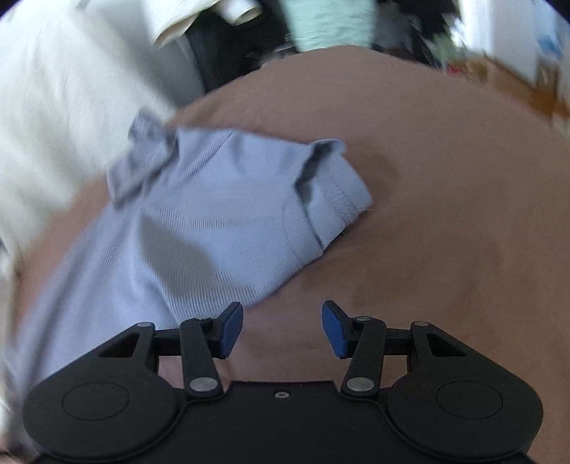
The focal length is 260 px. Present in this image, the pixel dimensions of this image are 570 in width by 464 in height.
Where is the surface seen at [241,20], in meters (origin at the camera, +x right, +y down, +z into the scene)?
(-0.110, -0.660, 0.563)

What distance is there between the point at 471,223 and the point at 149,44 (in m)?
0.977

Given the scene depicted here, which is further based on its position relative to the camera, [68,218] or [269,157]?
[68,218]

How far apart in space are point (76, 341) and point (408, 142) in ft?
1.295

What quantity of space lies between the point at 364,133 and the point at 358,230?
0.419ft

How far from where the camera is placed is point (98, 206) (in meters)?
0.340

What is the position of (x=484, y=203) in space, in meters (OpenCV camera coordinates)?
(0.165, -0.034, 0.163)

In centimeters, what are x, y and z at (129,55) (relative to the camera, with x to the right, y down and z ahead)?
(-44.8, -57.3, 54.7)

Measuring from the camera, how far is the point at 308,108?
31.3cm

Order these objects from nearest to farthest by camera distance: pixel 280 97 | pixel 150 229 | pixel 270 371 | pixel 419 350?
pixel 419 350
pixel 270 371
pixel 150 229
pixel 280 97

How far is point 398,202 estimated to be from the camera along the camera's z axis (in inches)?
7.45

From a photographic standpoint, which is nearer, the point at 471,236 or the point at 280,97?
the point at 471,236

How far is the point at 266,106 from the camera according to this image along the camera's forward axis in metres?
0.352

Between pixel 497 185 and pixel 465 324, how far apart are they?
5.24 inches

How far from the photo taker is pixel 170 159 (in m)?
0.321

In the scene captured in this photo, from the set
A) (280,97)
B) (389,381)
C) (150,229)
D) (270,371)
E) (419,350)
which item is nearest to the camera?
(419,350)

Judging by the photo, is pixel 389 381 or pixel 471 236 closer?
pixel 389 381

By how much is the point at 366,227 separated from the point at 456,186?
9.0cm

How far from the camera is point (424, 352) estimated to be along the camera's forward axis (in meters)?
0.067

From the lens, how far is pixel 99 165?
64.1 centimetres

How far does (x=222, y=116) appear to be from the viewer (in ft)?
1.235

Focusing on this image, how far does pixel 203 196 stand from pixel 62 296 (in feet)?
0.749

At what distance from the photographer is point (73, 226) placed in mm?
342
